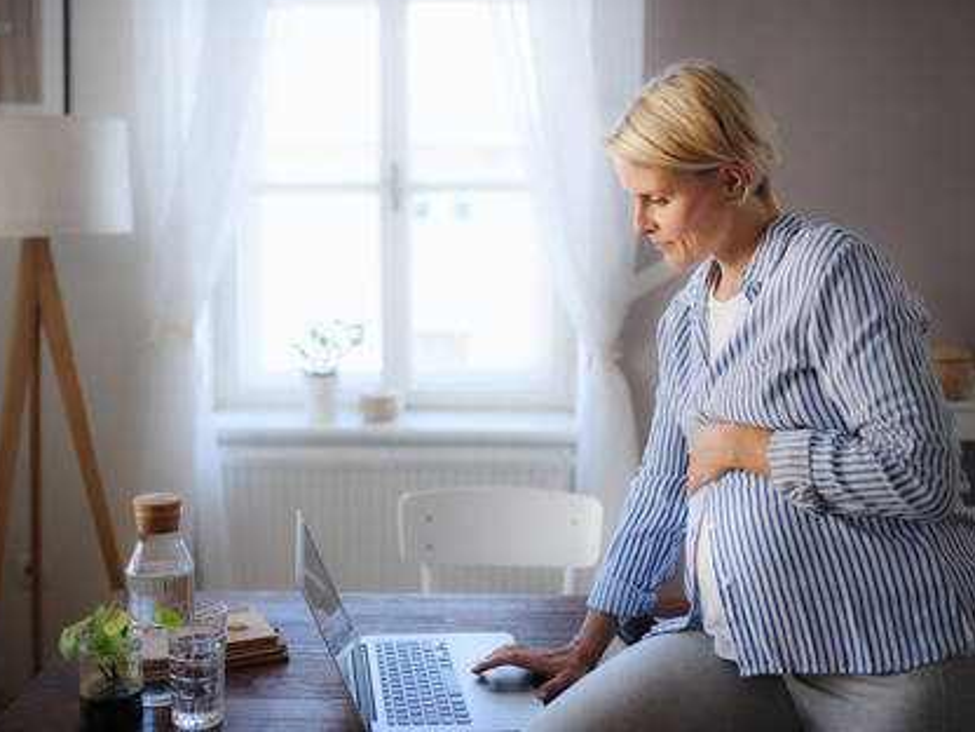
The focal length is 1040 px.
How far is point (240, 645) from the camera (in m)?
1.491
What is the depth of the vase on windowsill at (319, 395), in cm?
312.3
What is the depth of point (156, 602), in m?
1.396
